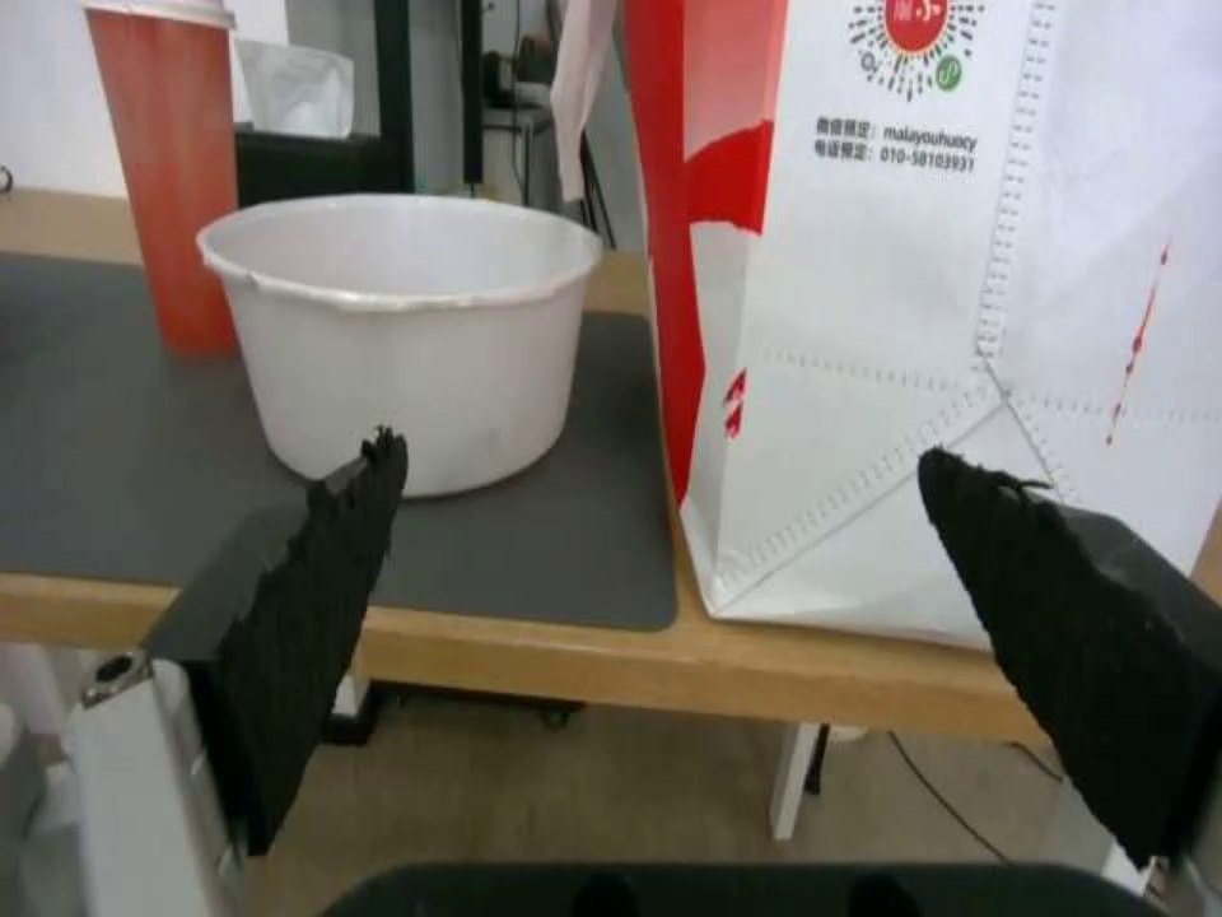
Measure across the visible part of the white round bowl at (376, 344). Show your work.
Physical size: about 17.9 cm
Opposite edges: (238, 340), (576, 351)
Size in the image = sqrt((576 - 238)^2 + (351 - 340)^2) = 338 px
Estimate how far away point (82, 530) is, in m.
0.304
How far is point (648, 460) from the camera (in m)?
0.410
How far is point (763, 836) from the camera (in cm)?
115.6
